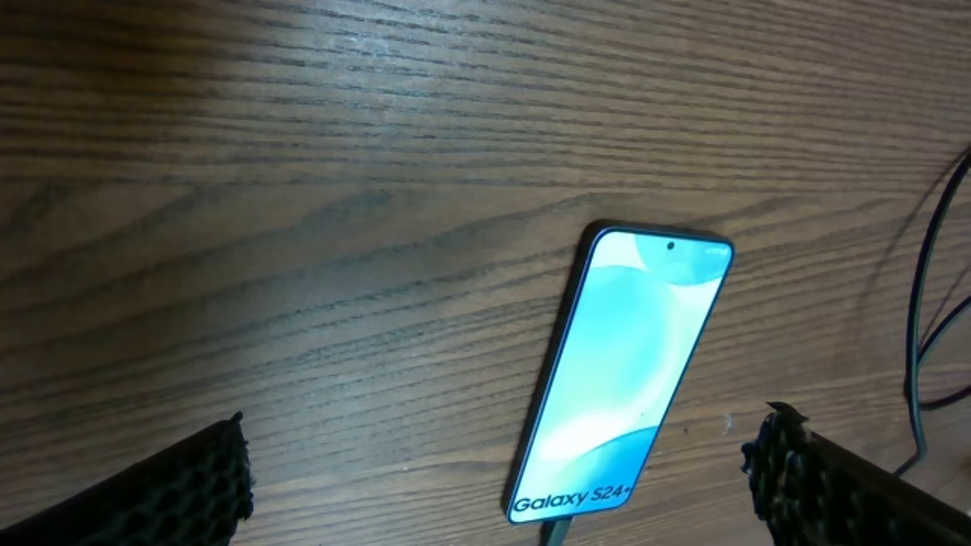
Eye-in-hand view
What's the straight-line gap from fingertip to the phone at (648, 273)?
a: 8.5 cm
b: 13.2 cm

b

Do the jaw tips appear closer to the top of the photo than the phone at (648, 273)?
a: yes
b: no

b

